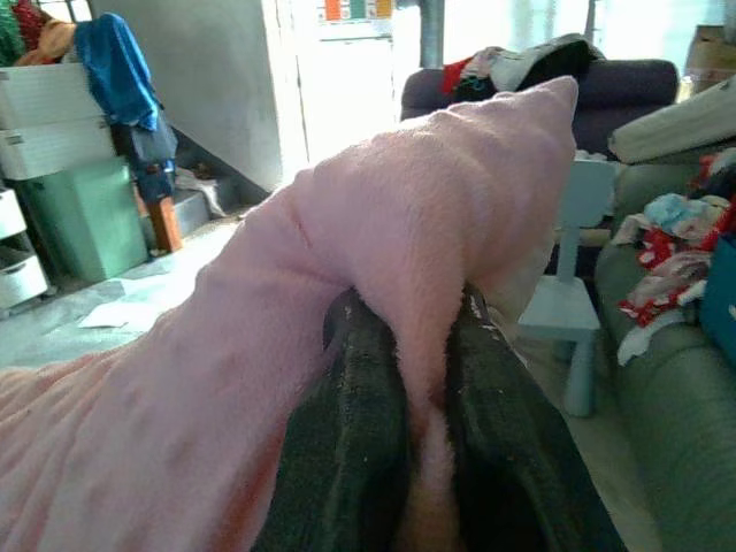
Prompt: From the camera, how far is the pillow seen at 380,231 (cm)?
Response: About 8.3 cm from the camera.

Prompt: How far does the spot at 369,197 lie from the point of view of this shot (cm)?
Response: The depth is 9.0 cm.

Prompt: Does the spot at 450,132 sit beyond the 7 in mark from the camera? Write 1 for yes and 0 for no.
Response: 0

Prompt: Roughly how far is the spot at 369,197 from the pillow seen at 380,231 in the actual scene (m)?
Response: It comes to 0.010 m.

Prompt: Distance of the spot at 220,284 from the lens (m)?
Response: Around 0.121 m.

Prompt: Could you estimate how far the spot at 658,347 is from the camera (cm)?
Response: About 93.8 cm from the camera.

